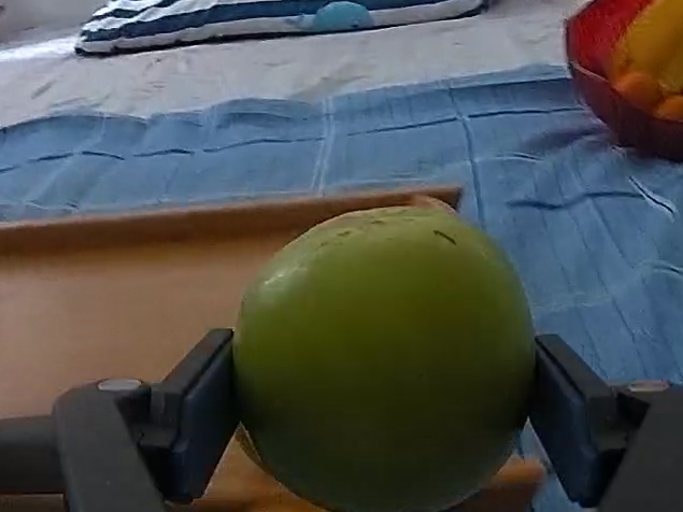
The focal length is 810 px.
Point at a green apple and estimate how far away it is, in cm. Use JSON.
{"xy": [385, 332], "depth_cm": 11.3}
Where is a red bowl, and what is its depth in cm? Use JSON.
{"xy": [595, 27], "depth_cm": 62.6}
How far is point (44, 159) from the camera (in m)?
0.65
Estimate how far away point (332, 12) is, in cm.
118.7
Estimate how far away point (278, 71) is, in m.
0.97
